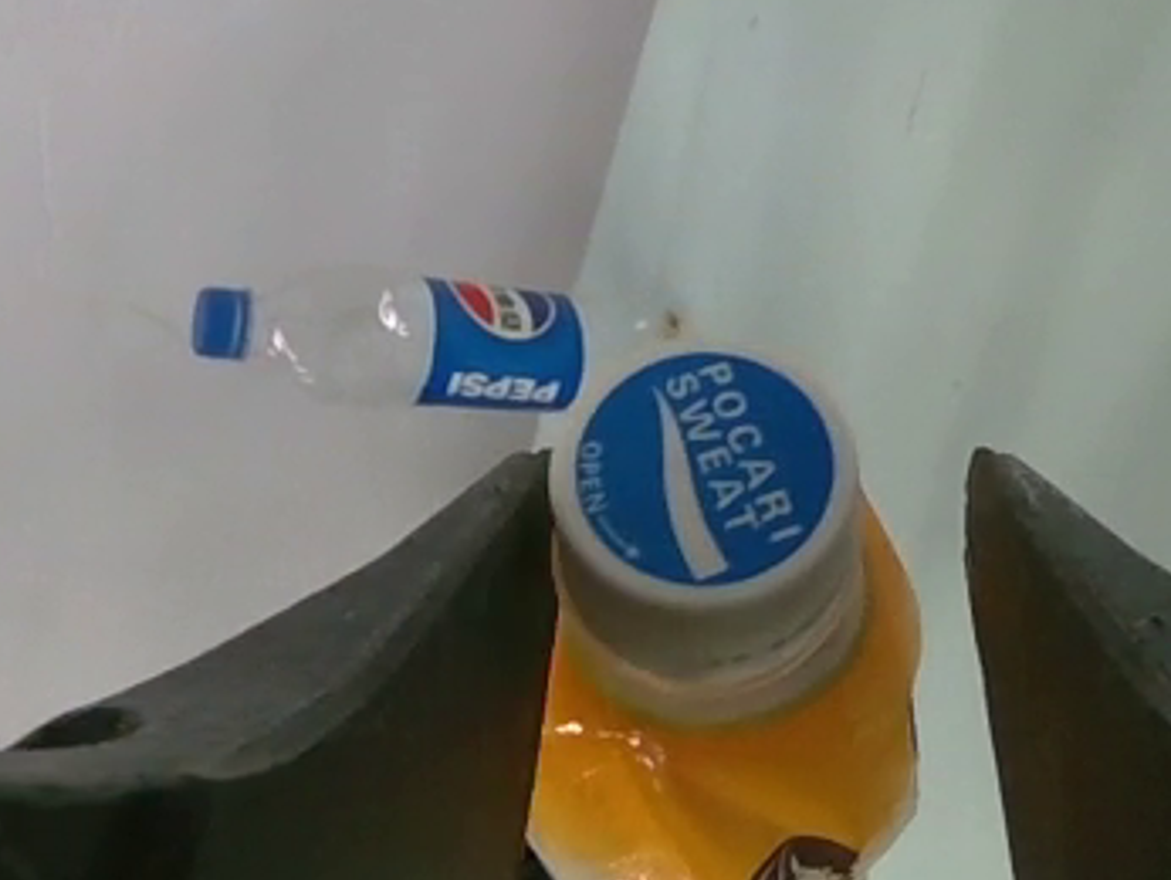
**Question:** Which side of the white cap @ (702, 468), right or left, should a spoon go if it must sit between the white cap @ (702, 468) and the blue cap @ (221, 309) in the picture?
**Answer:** left

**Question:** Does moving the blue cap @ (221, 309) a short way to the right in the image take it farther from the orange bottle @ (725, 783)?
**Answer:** no

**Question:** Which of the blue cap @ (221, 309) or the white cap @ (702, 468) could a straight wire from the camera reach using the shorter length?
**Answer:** the white cap

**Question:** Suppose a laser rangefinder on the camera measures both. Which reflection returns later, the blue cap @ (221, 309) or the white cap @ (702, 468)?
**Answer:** the blue cap

